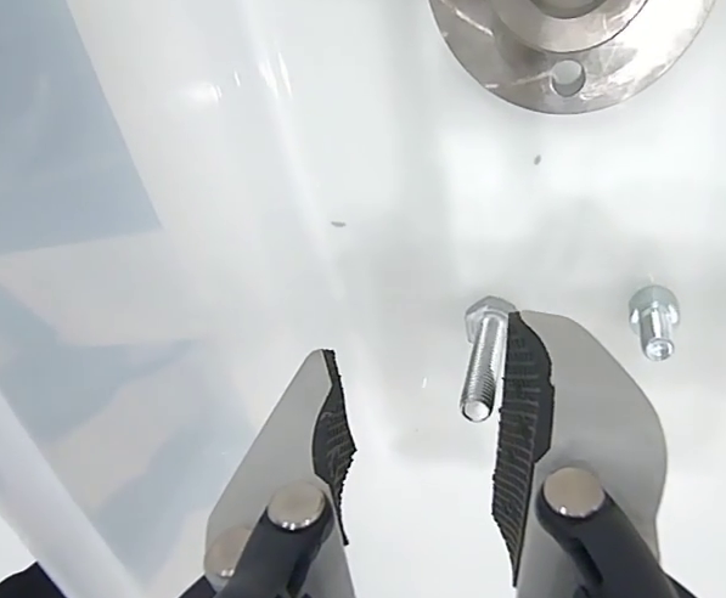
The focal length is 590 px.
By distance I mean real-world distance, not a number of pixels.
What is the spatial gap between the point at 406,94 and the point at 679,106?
61 millimetres

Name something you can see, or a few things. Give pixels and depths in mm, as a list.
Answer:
- tray (31,488): 86 mm

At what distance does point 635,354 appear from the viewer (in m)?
0.151

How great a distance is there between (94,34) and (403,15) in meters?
0.074

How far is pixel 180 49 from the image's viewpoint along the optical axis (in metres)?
0.150

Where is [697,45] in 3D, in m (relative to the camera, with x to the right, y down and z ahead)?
(0.067, -0.053, 0.114)

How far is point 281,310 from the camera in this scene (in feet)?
0.588

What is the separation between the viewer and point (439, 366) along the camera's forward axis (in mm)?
173

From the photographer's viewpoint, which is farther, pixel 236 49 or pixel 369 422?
pixel 369 422

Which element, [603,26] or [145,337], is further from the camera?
[145,337]

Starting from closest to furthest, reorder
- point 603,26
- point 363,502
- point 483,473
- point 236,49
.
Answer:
1. point 603,26
2. point 236,49
3. point 483,473
4. point 363,502

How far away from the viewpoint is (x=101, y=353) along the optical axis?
20.2 cm

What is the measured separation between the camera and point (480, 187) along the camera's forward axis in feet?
0.472

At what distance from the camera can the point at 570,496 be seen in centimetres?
7.9

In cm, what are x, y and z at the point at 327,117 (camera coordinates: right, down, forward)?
(-0.9, -4.3, 14.8)

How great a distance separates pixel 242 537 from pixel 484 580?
6.56 inches

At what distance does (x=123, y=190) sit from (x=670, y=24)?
0.459ft

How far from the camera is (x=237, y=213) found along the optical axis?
168mm
